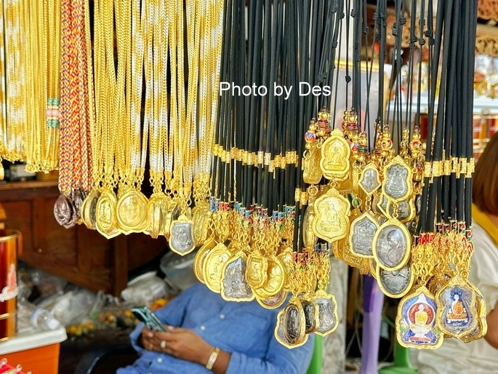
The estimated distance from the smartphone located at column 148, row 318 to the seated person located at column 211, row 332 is 18.9 centimeters.
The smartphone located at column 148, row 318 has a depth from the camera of 235.2 centimeters.
